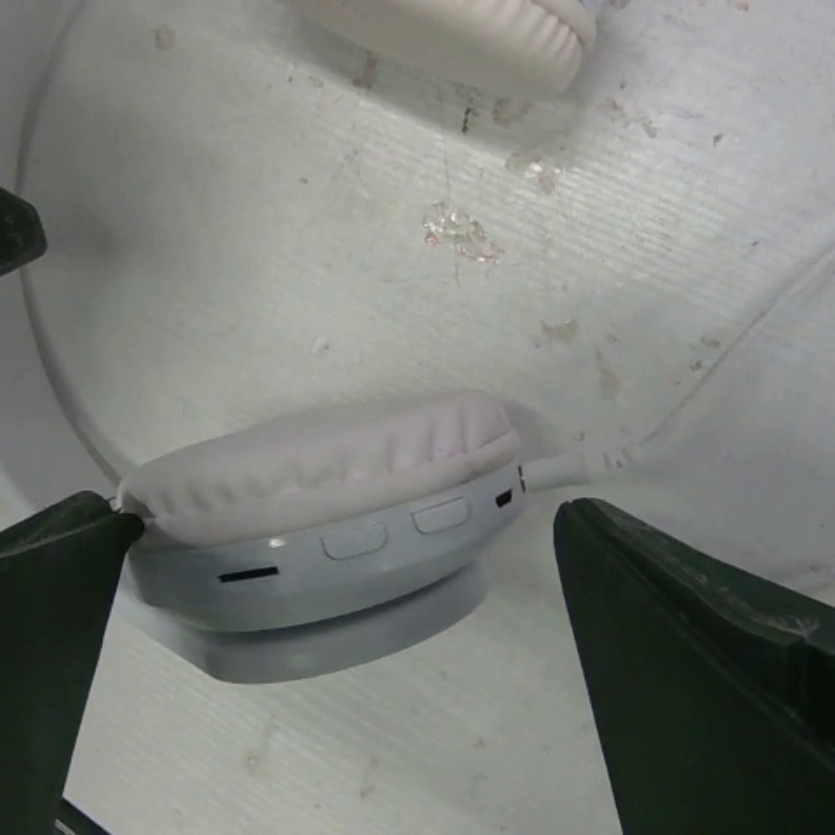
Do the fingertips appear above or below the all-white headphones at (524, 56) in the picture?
below

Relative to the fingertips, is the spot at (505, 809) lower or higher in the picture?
lower

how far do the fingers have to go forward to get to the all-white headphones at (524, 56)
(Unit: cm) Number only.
6.7

